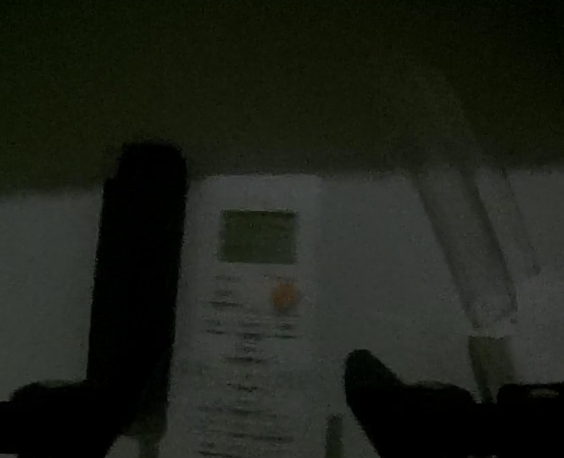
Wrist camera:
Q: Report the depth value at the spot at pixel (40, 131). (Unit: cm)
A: 20.1
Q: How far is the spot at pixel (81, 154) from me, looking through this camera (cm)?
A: 20.3
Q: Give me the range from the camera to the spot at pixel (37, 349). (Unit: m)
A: 0.190
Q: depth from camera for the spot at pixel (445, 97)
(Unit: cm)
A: 23.2
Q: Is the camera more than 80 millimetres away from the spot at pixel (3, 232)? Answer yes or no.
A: Yes
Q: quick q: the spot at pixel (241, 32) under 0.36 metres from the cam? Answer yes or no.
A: Yes
